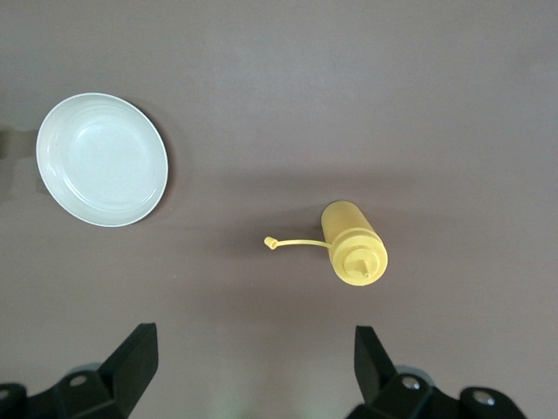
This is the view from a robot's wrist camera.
Prompt: The yellow squeeze bottle left of the gripper?
[A] Yes [B] No
Response: B

Prompt: How much more must the gripper move forward for its fingers to be level with the yellow squeeze bottle?
[A] 18 cm [B] 9 cm
Response: A

